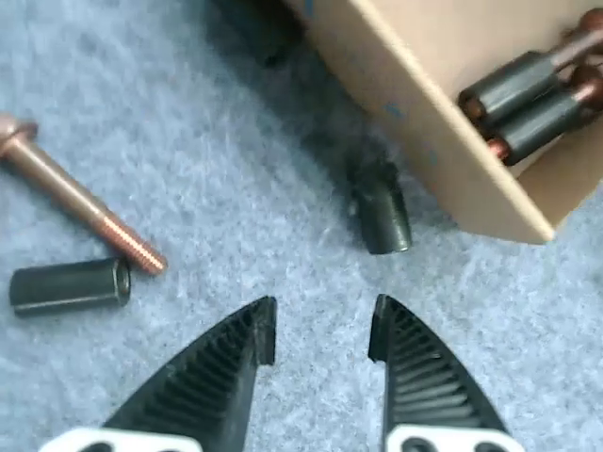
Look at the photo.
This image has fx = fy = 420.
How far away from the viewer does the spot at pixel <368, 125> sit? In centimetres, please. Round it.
around 17 centimetres
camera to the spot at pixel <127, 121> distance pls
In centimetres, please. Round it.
around 16 centimetres
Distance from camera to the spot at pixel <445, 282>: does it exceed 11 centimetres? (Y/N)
Y
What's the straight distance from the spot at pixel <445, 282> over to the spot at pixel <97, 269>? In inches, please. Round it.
around 5 inches
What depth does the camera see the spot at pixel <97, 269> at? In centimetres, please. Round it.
around 15 centimetres
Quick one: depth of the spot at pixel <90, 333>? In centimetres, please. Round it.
around 16 centimetres
